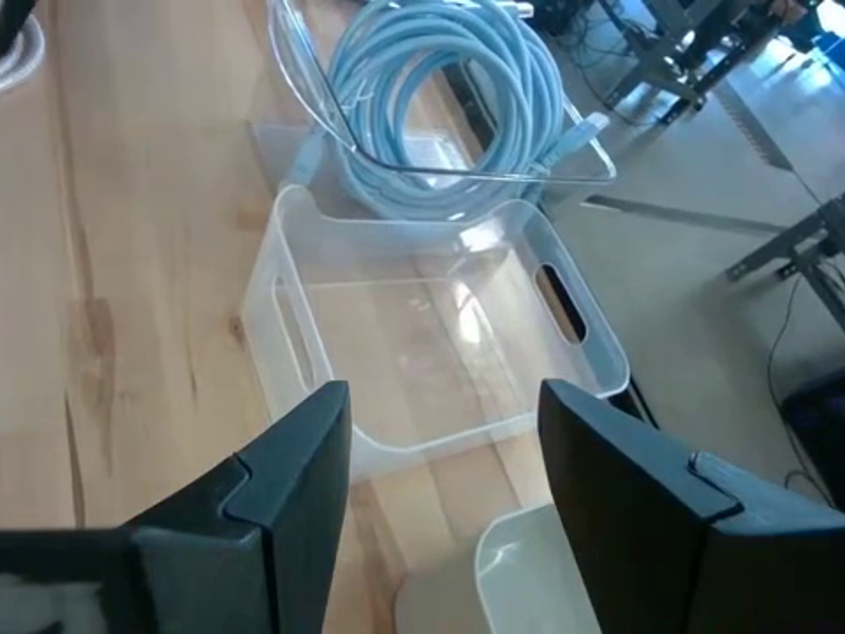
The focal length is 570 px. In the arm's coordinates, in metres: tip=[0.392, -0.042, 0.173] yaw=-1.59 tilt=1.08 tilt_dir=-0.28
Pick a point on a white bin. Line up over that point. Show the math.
White bin: at (412, 309)
Going straight down, the gripper lands at: (236, 598)
Offset right in the picture ≈ 0.085 m
Offset up in the picture ≈ 0.188 m
Picture right, in the arm's axes = (cos(yaw), sin(yaw)) = (cos(-1.59), sin(-1.59)) = (-0.019, -1.000)
Picture up, in the arm's axes = (-sin(yaw), cos(yaw)) = (1.000, -0.019)
Move = offset right × picture right + offset up × picture up = 0.085 × (-0.019, -1.000) + 0.188 × (1.000, -0.019) = (0.186, -0.089) m
Target = tip + move = (0.392, -0.042) + (0.186, -0.089) = (0.578, -0.131) m
Distance to move = √(0.186² + (-0.089)²) = 0.206 m
Lined up to begin with (within 0.02 m)? 0.206 ≥ 0.02, so no
